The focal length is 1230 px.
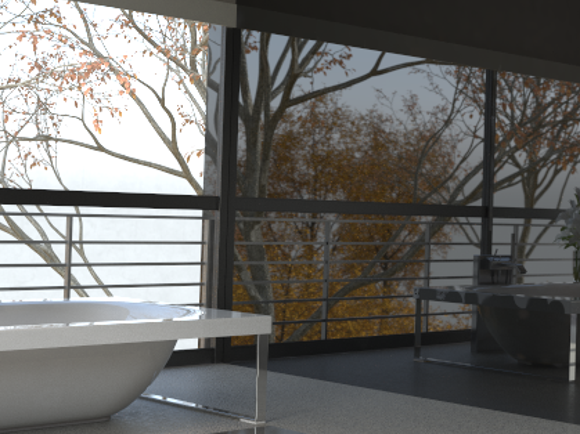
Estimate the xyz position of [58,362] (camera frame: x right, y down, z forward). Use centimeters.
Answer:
(-98, 62, 540)

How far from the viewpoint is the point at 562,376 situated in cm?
598

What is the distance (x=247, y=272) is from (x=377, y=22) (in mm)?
1873

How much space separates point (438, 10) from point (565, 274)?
5.49ft

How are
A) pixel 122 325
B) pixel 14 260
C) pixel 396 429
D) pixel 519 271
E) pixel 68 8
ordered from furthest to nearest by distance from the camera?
pixel 68 8 > pixel 14 260 > pixel 519 271 > pixel 396 429 > pixel 122 325

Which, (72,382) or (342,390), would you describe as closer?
(72,382)

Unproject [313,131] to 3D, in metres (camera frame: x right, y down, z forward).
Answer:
(0.14, -0.51, 7.43)

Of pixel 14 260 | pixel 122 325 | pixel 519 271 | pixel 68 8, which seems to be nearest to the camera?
pixel 122 325

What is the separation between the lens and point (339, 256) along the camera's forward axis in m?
7.23

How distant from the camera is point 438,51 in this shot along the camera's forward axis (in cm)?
666

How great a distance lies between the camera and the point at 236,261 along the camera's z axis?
7976 mm

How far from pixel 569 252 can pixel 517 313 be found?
46 centimetres

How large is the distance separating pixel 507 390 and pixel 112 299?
2139 mm

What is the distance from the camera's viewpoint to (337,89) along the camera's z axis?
7.28 m

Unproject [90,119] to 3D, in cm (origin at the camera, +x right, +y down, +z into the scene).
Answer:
(-146, -72, 923)

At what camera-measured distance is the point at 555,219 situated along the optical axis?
19.8 ft

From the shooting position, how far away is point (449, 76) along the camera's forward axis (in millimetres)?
6591

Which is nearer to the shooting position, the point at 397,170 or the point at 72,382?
the point at 72,382

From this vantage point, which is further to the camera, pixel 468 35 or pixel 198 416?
pixel 468 35

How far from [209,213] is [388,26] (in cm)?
550

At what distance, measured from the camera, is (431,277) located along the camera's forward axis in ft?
21.9

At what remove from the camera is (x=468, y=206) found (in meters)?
6.47

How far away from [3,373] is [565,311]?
2640 millimetres
